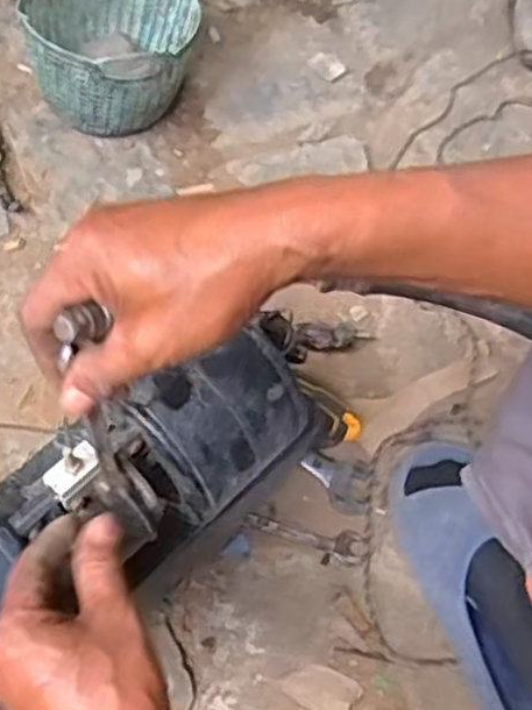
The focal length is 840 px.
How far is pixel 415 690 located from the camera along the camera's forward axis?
0.75 meters

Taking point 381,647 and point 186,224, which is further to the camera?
point 381,647

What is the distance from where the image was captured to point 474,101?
1025 mm

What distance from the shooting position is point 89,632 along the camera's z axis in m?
0.37

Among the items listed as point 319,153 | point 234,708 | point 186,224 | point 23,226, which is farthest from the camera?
point 319,153

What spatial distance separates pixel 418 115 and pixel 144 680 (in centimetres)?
80.7

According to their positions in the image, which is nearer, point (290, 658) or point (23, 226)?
point (290, 658)

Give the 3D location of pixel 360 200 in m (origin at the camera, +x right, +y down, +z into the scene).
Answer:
(0.037, -0.062, 0.339)

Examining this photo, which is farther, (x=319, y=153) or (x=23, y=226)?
(x=319, y=153)

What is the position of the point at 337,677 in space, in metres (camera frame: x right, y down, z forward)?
(0.059, 0.280, 0.747)

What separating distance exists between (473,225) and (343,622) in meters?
0.52

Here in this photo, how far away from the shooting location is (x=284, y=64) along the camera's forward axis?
3.355 feet

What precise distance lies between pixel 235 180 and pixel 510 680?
1.921 ft

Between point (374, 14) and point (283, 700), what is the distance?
799 millimetres

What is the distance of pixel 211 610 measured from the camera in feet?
2.48

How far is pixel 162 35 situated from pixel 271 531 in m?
0.58

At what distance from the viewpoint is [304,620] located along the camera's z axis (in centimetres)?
76.8

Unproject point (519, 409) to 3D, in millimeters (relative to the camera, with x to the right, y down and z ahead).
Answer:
(171, 37, 601)

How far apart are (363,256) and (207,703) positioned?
0.52 metres

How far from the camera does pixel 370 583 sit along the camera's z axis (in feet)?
2.58

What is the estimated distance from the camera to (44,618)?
0.37m

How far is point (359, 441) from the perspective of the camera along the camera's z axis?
84.4cm

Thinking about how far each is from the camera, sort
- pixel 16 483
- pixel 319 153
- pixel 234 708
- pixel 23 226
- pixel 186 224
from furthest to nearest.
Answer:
pixel 319 153, pixel 23 226, pixel 234 708, pixel 16 483, pixel 186 224
